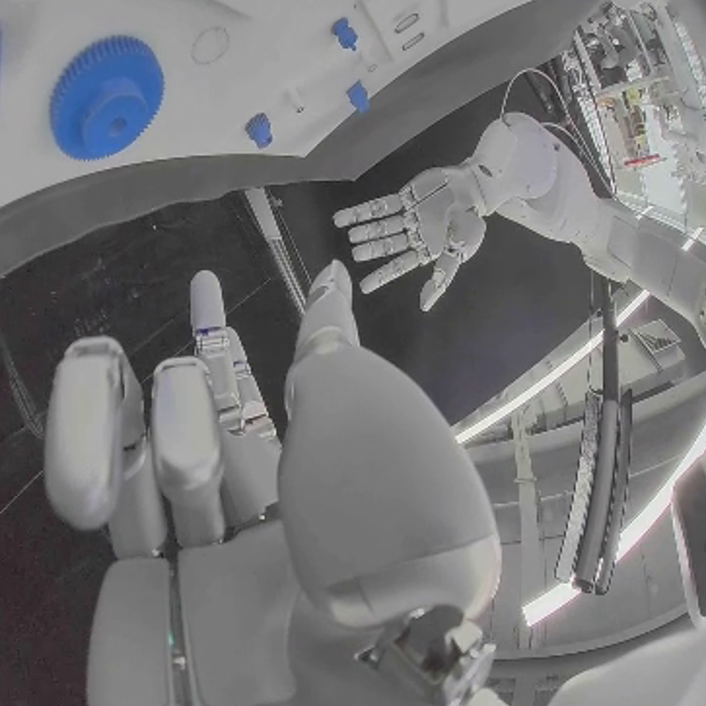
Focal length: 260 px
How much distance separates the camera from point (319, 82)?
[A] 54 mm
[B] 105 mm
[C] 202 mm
C
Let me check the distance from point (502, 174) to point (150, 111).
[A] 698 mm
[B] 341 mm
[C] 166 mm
B
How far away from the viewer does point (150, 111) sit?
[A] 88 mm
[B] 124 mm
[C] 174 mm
A
